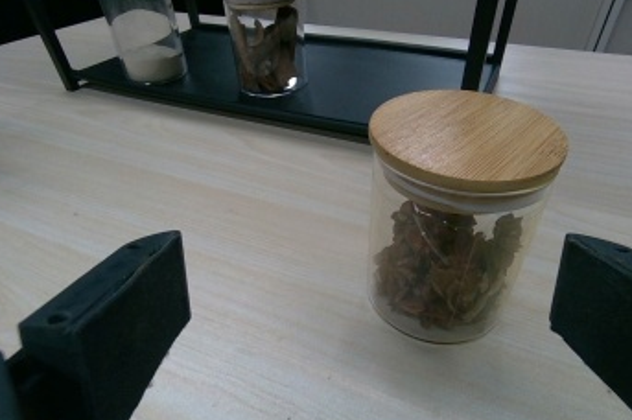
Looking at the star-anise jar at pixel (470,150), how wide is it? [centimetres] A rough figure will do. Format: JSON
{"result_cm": 6}
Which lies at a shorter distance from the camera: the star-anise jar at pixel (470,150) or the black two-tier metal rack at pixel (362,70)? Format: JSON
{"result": "star-anise jar"}
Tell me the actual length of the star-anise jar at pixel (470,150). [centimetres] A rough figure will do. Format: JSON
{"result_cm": 10}
